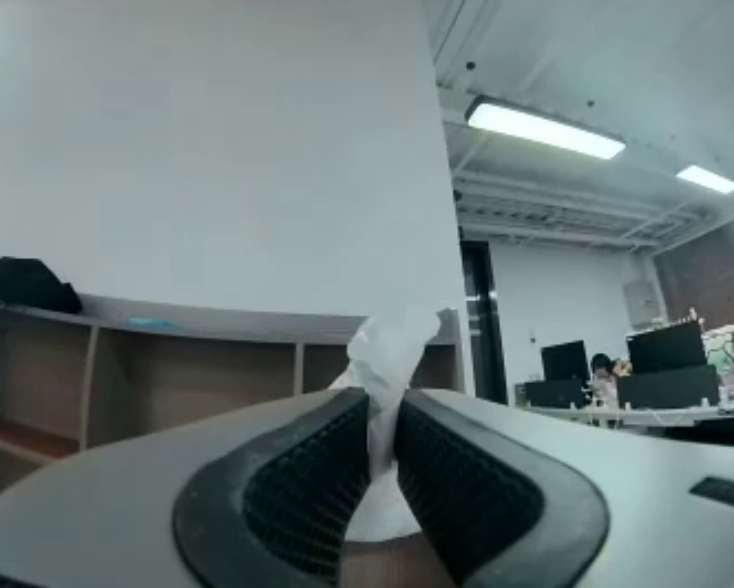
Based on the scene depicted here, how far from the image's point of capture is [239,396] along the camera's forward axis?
0.57 m

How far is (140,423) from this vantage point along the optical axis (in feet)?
1.68

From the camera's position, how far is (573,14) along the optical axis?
114.4 centimetres

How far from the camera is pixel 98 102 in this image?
1.931 feet

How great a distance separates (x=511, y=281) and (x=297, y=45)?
3418 millimetres

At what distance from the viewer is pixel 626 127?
193.2 cm

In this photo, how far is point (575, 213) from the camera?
3.25 m

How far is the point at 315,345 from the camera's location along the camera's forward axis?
0.51 meters

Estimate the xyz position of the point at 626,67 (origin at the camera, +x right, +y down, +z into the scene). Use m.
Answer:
(1.649, -1.334, 1.405)

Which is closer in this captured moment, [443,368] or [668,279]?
[443,368]

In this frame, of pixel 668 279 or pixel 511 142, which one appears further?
pixel 668 279

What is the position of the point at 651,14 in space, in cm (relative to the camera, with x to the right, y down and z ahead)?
(158.3, -143.5, 102.7)

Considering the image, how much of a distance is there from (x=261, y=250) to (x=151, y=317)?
23.8cm

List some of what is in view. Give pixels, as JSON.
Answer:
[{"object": "crumpled tissue", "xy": [396, 348]}]

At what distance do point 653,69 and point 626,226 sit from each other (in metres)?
2.65

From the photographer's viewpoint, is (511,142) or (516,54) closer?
(516,54)

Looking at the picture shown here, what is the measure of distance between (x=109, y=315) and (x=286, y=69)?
0.71 metres

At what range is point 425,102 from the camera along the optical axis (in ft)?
2.68
